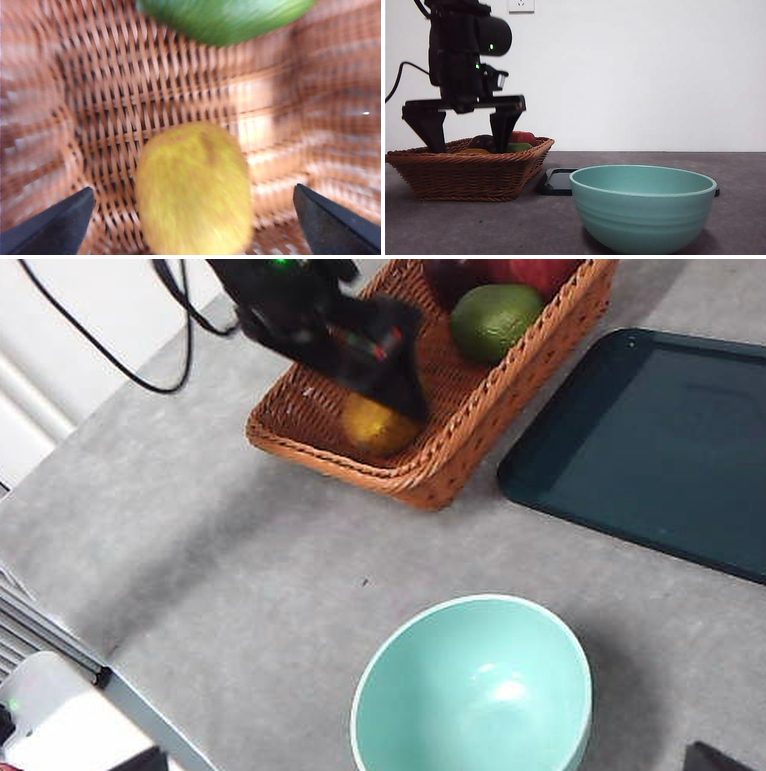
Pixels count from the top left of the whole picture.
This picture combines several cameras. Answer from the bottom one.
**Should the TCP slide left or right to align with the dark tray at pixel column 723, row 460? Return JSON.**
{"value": "right"}

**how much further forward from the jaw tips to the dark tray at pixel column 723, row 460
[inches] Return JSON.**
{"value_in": 12.3}

